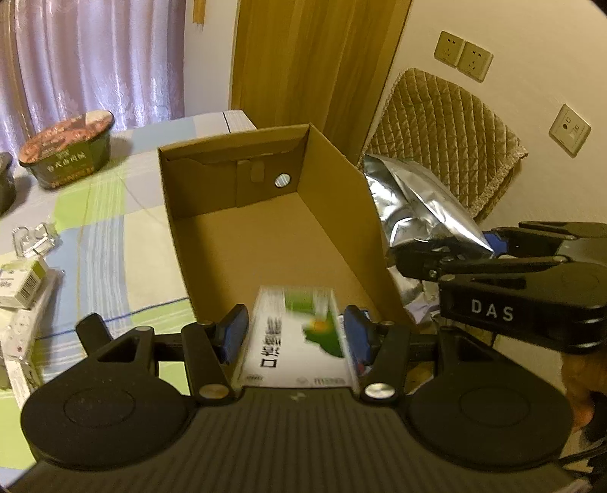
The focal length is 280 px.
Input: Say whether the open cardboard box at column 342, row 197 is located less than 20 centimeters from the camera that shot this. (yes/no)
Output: No
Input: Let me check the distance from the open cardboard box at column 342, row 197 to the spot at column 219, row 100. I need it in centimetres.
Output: 54.5
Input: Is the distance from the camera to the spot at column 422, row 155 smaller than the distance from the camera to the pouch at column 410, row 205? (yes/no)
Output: No
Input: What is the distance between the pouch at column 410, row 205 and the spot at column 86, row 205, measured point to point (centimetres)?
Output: 47.8
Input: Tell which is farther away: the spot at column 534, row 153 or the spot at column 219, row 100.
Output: spot at column 219, row 100
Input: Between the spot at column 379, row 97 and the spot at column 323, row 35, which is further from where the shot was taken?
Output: spot at column 379, row 97
